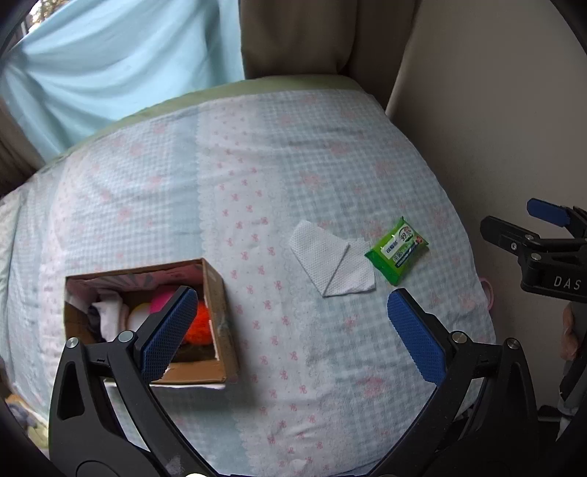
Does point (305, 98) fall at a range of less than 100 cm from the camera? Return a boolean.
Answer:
True
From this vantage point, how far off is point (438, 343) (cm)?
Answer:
6.2 cm
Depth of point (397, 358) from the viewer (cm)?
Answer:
30.2 cm
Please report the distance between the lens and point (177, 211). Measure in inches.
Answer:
16.7 in
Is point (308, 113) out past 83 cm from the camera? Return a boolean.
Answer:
False
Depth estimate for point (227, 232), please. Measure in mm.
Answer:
410 mm
